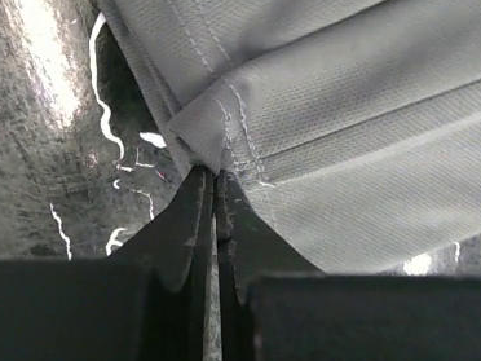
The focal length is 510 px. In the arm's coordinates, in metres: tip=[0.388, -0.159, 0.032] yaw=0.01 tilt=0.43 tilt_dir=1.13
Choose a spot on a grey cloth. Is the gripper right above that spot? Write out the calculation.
Grey cloth: pixel (369, 0)
Going straight down, the gripper lands at: (211, 165)
Offset right in the image ≈ 0.048 m
Offset up in the image ≈ 0.048 m
Image right, in the arm's axes = (cos(yaw), sin(yaw)) = (cos(0.01), sin(0.01)) = (1.000, 0.010)
Image up, in the arm's axes = (-sin(yaw), cos(yaw)) = (-0.010, 1.000)
Move = offset right × image right + offset up × image up = 0.048 × (1.000, 0.010) + 0.048 × (-0.010, 1.000) = (0.048, 0.048) m
New position = tip + move = (0.388, -0.159) + (0.048, 0.048) = (0.436, -0.111) m
Distance to move = √(0.048² + 0.048²) = 0.068 m
Lined up (within 0.02 m)? 0.068 ≥ 0.02, so no
